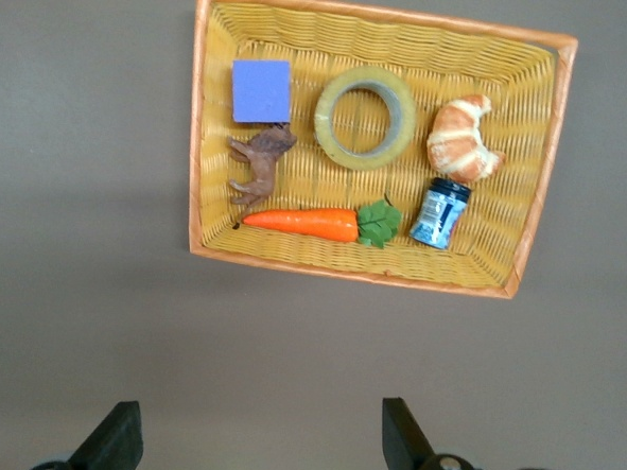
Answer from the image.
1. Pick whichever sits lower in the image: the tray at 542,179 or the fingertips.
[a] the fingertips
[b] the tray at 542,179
a
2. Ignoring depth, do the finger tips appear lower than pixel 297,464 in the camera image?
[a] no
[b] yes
a
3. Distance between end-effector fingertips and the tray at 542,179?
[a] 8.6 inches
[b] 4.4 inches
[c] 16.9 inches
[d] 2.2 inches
c
